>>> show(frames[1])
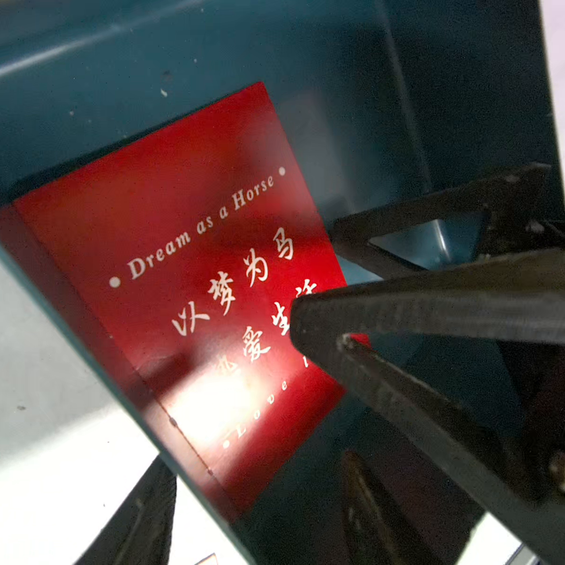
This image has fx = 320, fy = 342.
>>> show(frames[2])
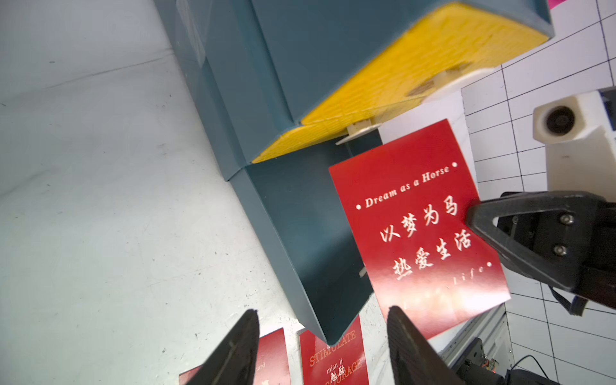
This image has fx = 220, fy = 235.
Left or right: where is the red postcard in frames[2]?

right

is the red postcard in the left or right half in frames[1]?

left

